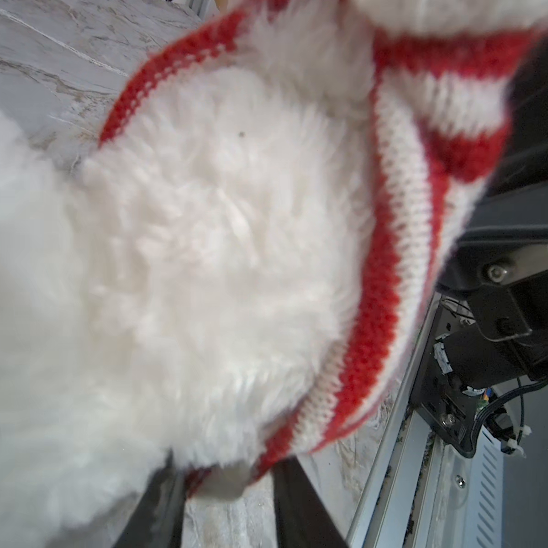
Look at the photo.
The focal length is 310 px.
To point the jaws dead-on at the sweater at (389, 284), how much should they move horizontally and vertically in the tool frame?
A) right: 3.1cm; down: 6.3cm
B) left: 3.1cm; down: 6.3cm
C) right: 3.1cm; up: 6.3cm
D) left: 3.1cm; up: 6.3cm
C) right: 3.1cm; up: 6.3cm
